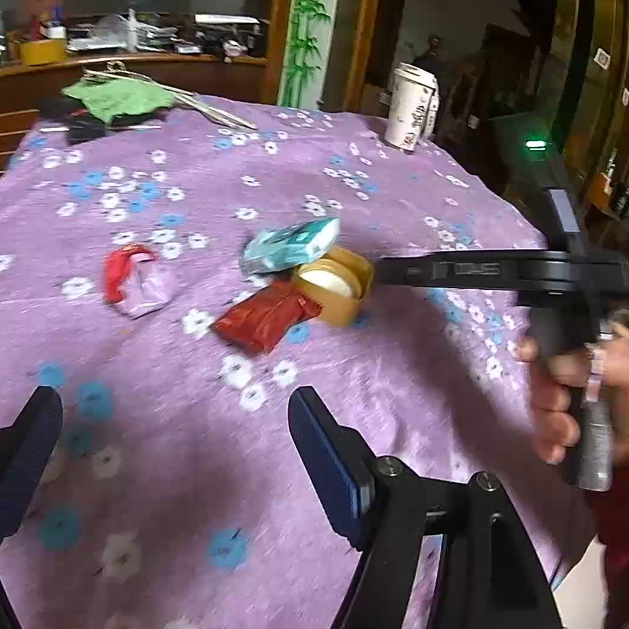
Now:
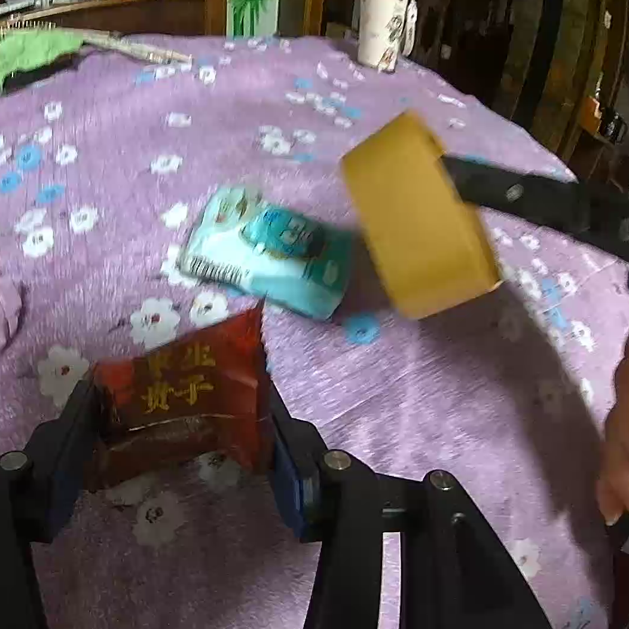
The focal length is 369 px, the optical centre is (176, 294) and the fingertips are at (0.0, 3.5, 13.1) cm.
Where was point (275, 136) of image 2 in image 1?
[315, 203]
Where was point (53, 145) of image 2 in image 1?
[165, 185]
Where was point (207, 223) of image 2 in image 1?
[274, 254]
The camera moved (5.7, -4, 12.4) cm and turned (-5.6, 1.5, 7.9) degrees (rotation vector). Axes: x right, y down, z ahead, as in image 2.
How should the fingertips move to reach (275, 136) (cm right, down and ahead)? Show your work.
In image 1: (315, 203)
Lens distortion: too large to triangulate
Depth ≈ 27.5 cm
Right of the camera ≈ 8.1 cm
Down from the camera ≈ -13.0 cm
From the fingertips = (right, down, depth) - fingertips = (8.1, -13.0, 27.5) - (0.0, 3.5, 13.1) = (8.1, -16.5, 14.4) cm
Would closing now pinch that exact spot? no
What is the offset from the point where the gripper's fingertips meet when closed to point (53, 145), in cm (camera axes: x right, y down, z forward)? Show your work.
In image 1: (165, 185)
Lens distortion: too large to triangulate
Depth ≈ 26.7 cm
Right of the camera ≈ -9.8 cm
Down from the camera ≈ -12.0 cm
From the fingertips = (right, down, depth) - fingertips = (-9.8, -12.0, 26.7) - (0.0, 3.5, 13.1) = (-9.8, -15.5, 13.6) cm
Would closing now pinch that exact spot? no
